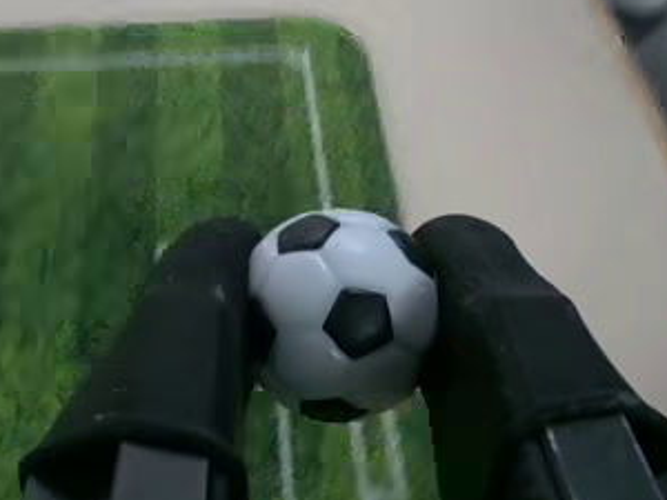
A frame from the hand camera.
Where along the depth axis is pixel [127, 134], counting from the camera? Reply in plain English. The depth of pixel [127, 134] is 17.4 centimetres.
Where along the depth axis is pixel [550, 54], counting from the camera? Reply in plain English. The depth of pixel [550, 54] is 19.4 centimetres.
Where along the depth axis is pixel [327, 463], counting from the camera? Reply in plain English. The depth of pixel [327, 463] is 13.2 centimetres.
Where along the depth axis is pixel [314, 485], counting from the camera? Reply in plain English. The depth of pixel [314, 485] is 13.0 centimetres.
Where along the depth axis is pixel [570, 21], counting from the camera? Reply in plain English. The depth of pixel [570, 21] is 20.1 centimetres.
Where along the depth axis is pixel [530, 61], counting from the camera? Reply in plain English. The depth of pixel [530, 61] is 19.2 centimetres.
Is pixel [528, 34] more than 12 centimetres from where the picture was taken? Reply YES or NO. YES
